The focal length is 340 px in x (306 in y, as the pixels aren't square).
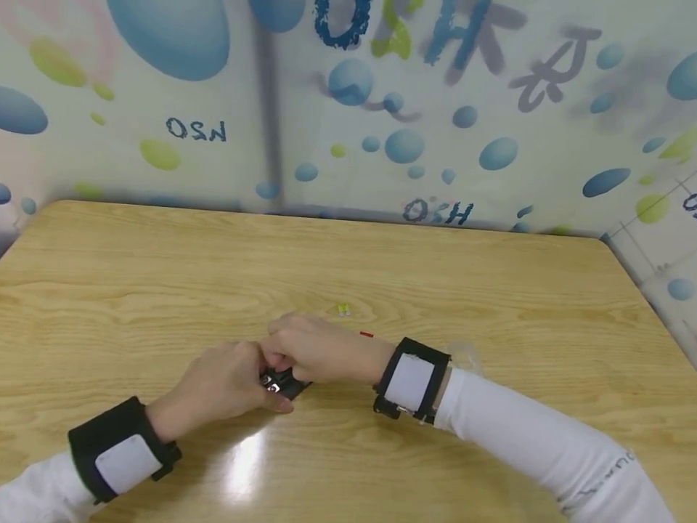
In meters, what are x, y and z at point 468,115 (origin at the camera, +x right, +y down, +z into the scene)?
(0.170, -0.229, 0.483)

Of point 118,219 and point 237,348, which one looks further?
point 118,219

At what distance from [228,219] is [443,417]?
454 mm

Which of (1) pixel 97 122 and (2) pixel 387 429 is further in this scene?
(1) pixel 97 122

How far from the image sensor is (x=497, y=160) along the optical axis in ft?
1.799

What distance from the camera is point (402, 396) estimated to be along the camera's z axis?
0.305m

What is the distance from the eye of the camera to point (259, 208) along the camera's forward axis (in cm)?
59.5

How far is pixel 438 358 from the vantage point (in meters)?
0.334

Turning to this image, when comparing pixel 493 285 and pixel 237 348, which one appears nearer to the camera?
pixel 237 348

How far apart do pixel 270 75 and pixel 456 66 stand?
0.769 ft

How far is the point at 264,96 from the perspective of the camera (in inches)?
17.73

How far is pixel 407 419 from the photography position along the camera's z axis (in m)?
0.402

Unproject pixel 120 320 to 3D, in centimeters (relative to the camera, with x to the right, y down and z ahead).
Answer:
(-29.0, 8.4, 44.7)

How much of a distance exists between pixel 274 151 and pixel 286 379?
0.356m

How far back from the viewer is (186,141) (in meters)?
0.493

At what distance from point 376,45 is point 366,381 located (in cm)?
43.1

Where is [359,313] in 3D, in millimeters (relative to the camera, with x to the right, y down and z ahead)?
(16, 83, 496)

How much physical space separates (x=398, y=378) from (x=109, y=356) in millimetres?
345

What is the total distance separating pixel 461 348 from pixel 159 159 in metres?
0.530

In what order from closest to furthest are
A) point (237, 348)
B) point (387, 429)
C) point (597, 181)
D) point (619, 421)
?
1. point (237, 348)
2. point (387, 429)
3. point (619, 421)
4. point (597, 181)

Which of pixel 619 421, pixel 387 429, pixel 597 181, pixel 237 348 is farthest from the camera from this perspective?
pixel 597 181

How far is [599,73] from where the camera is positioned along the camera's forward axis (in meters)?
0.437

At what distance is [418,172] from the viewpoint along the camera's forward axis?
1.850ft
